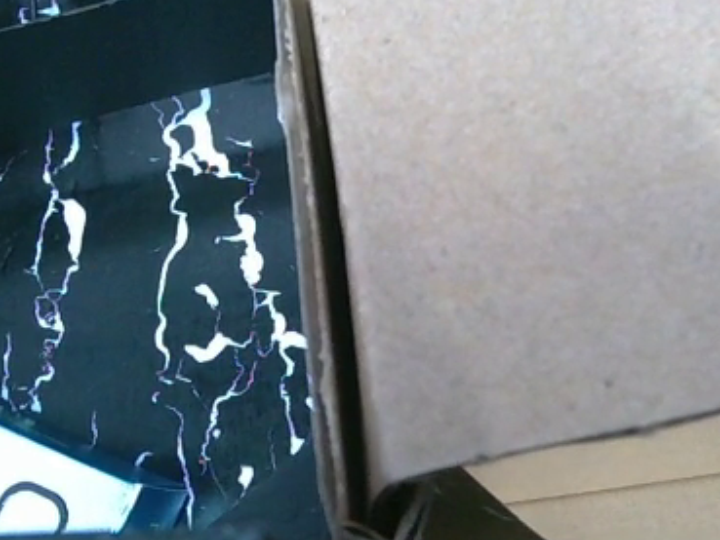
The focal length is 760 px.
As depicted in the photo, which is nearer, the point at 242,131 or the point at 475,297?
the point at 475,297

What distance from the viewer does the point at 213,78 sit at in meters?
0.276

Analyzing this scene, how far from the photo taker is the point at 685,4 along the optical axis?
0.092 meters

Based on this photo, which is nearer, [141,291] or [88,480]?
[88,480]

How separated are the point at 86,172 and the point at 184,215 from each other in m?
0.047

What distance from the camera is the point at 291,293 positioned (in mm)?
276

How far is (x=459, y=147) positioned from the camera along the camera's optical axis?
85 millimetres

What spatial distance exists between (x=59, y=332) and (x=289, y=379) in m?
0.090

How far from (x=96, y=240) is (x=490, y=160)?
0.241 metres

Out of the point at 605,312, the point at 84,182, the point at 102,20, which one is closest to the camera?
the point at 605,312

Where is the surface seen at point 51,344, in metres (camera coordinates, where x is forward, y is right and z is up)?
(0.284, -0.113, -0.028)

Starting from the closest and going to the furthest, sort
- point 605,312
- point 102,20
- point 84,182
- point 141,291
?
point 605,312 → point 102,20 → point 141,291 → point 84,182

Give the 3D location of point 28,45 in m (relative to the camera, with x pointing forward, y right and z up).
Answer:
(0.246, -0.103, 0.070)

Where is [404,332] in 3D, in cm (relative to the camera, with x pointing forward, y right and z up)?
(7.6, 0.5, -0.6)

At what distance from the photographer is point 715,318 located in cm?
7.4

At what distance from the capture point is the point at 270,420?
260mm

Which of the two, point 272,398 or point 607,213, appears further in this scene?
point 272,398

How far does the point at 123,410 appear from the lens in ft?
0.885

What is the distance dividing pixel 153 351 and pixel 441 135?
0.695 feet

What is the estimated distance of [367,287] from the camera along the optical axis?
79 millimetres

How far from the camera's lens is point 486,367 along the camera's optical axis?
0.074 m

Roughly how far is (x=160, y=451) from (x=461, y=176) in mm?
209

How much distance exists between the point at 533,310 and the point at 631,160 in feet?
0.070
